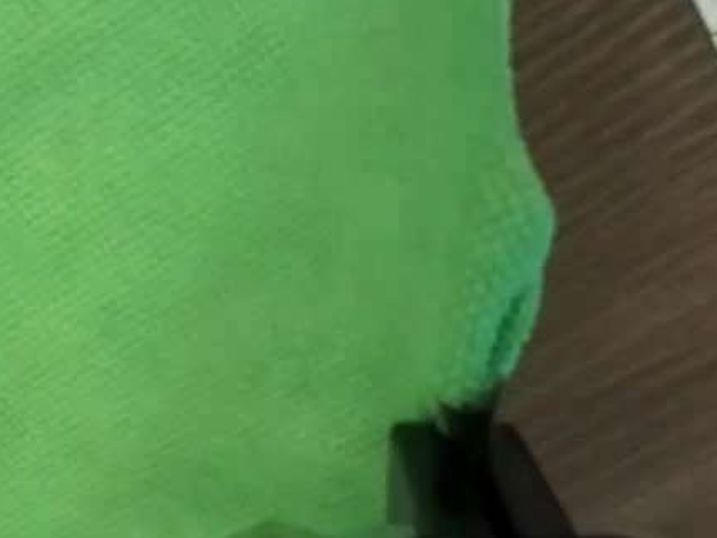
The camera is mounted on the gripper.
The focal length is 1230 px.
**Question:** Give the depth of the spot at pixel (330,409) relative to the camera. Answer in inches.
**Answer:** around 8.2in

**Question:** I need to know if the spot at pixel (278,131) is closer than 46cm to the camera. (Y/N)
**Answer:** Y

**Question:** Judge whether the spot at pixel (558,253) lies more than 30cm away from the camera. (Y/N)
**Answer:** N

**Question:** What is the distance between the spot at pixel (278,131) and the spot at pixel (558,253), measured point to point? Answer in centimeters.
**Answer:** around 5.4cm

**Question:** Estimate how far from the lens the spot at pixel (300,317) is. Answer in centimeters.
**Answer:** around 20.5cm

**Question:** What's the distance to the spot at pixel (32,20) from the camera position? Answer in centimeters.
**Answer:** around 18.8cm

